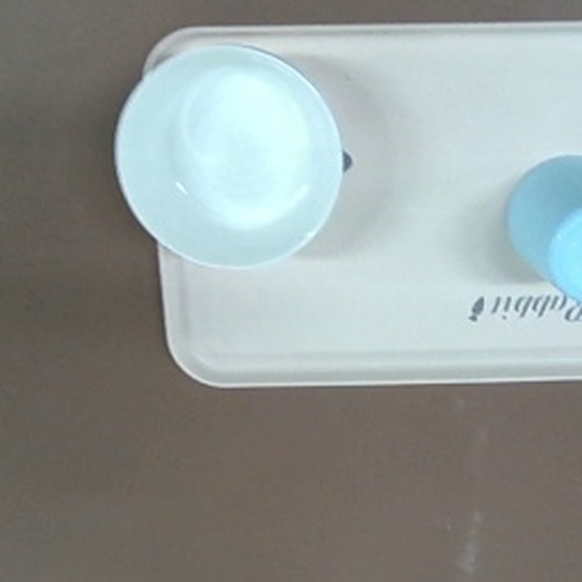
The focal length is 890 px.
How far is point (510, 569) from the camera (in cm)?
61.6
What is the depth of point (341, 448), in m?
0.584
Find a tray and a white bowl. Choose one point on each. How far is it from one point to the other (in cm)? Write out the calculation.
Tray: at (414, 291), depth ≈ 55.0 cm
White bowl: at (231, 158), depth ≈ 50.5 cm
Difference across the image ≈ 13.0 cm
Depth difference = 55.0 − 50.5 = 4.5 cm
Total distance = √(difference across the image² + depth difference²) = √(13.0² + 4.5²) = 13.8 cm
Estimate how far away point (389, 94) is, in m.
0.512
